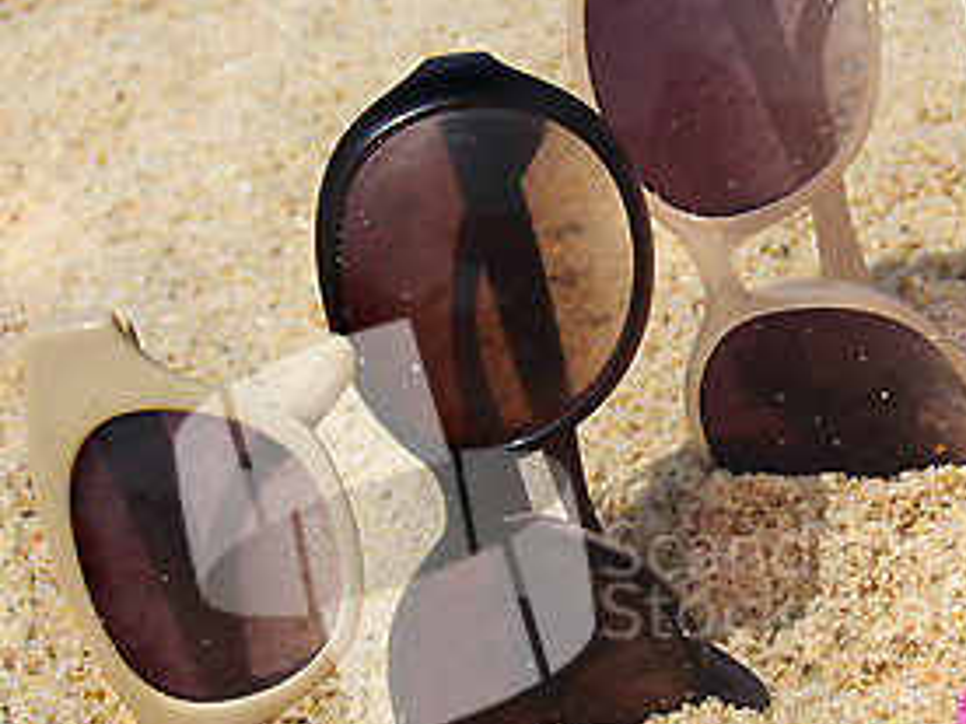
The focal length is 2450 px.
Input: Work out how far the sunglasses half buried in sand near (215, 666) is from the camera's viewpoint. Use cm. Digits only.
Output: 39.8
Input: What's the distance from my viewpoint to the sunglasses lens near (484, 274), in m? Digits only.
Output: 0.431
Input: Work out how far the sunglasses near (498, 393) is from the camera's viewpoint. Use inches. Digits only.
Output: 17.4
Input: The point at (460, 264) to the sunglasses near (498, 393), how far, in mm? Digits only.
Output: 26
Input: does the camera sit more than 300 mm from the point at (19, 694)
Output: Yes
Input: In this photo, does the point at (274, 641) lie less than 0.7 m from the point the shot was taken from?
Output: Yes
